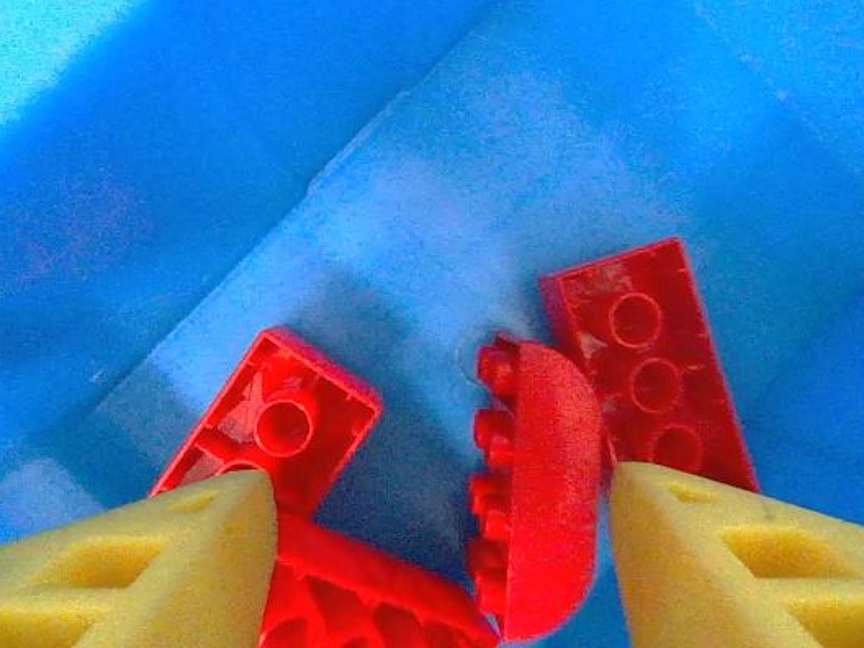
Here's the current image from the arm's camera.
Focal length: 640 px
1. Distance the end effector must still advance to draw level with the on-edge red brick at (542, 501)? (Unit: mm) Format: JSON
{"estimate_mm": 28}
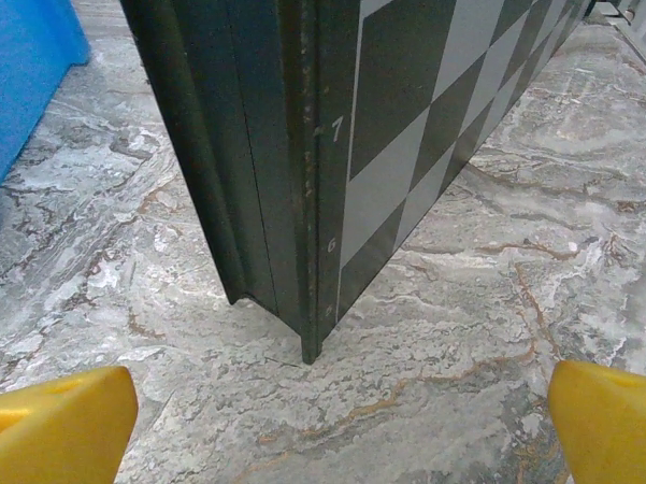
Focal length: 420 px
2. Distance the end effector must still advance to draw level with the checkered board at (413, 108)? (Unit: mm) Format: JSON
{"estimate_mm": 43}
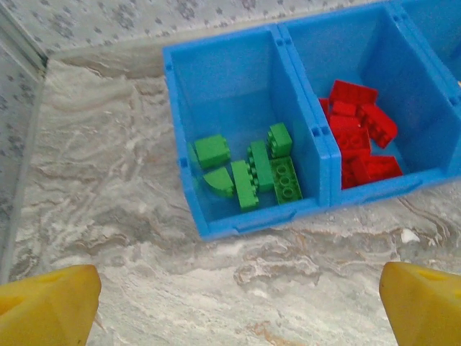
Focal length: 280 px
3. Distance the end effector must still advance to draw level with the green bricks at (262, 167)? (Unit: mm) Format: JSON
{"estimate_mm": 267}
